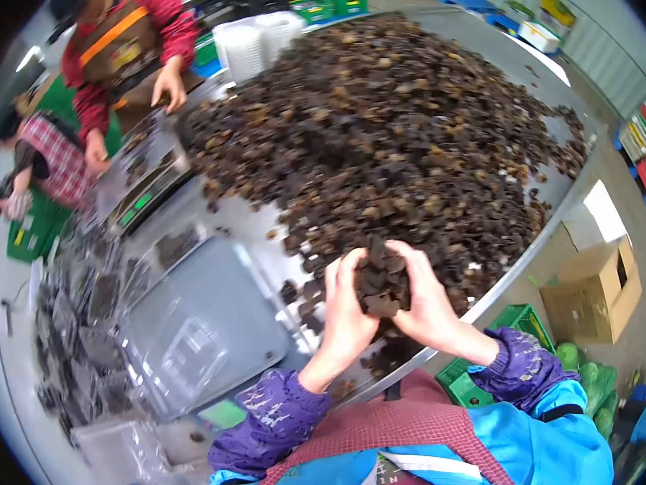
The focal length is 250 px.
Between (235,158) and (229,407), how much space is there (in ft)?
1.807

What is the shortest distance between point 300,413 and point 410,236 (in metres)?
0.344

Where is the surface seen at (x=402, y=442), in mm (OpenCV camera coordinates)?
(79, 205, 184)

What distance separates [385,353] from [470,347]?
8.93 inches

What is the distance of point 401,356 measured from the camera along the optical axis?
0.430 metres

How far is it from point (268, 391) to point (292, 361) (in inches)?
5.16

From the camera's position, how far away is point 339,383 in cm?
42.9

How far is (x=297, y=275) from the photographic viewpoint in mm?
499

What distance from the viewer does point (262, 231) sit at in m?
0.550

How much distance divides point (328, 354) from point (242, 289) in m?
0.210

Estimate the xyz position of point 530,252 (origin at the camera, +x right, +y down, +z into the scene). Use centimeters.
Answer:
(46.3, 2.1, 41.4)

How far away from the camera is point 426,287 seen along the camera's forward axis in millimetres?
264

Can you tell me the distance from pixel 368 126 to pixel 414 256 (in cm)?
31.4

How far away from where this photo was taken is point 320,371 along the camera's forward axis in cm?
25.2

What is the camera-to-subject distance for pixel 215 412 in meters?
0.360

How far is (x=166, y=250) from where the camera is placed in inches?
20.60

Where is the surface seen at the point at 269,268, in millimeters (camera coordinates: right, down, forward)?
(-112, 54, 517)

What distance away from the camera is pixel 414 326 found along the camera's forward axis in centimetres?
26.3
